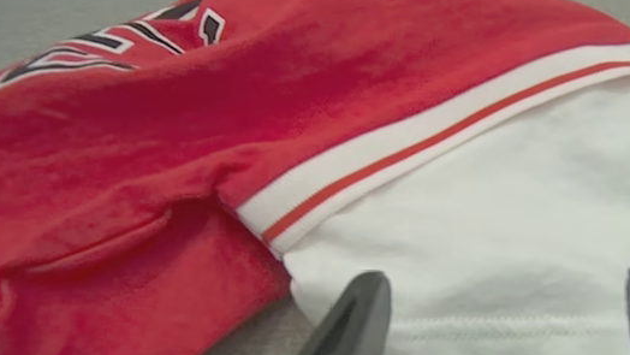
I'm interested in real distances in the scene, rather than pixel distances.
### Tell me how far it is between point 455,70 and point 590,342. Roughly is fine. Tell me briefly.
108 mm

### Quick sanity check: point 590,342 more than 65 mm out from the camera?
Yes.

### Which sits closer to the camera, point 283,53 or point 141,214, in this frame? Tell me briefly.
Should be point 141,214.

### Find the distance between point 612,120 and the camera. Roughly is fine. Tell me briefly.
201 mm or so.

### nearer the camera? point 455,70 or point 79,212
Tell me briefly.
Point 79,212, by the look of it.

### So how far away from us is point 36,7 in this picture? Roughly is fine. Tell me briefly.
449 mm, roughly.

